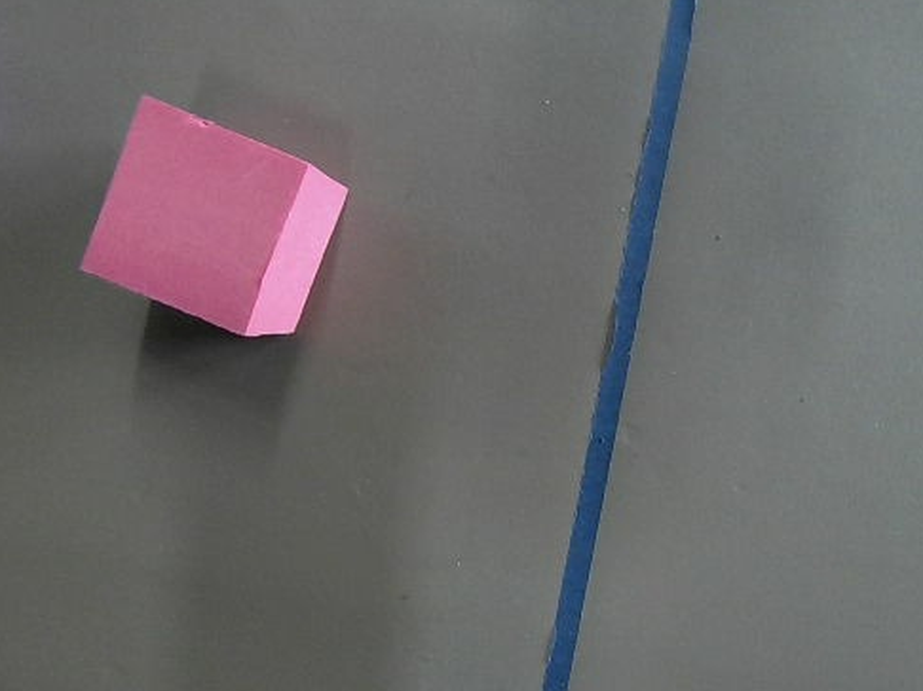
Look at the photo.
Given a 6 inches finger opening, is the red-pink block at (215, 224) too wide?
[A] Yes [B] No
B
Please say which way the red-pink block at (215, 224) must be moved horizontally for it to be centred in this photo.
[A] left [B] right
B
